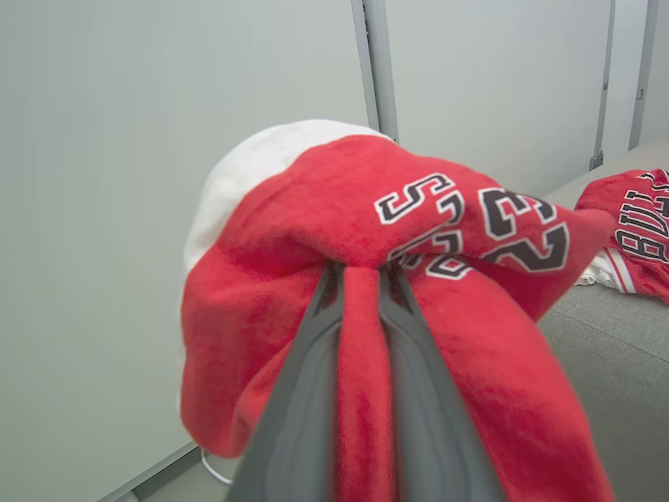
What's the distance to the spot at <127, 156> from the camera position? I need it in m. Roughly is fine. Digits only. 0.50
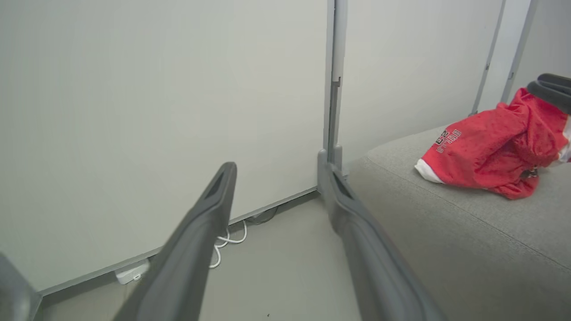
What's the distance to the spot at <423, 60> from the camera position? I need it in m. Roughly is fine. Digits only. 0.93
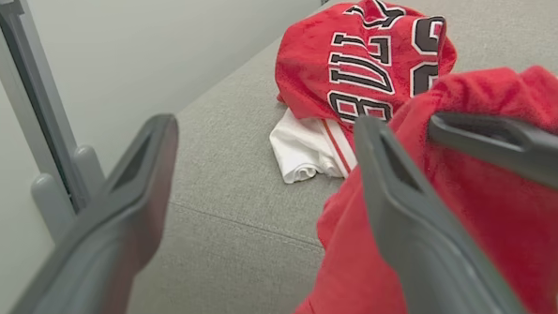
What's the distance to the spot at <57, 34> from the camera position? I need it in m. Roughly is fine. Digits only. 0.66
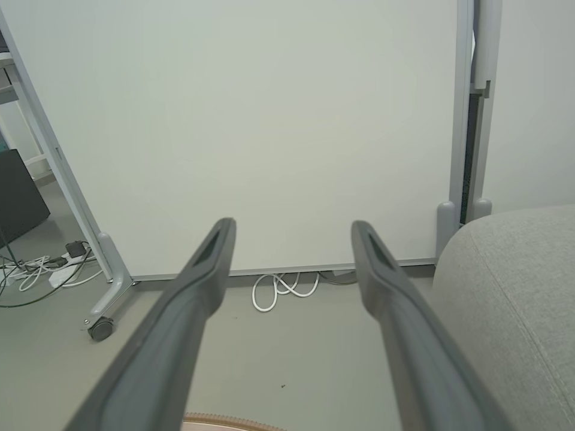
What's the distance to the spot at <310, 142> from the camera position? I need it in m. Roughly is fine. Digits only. 0.67
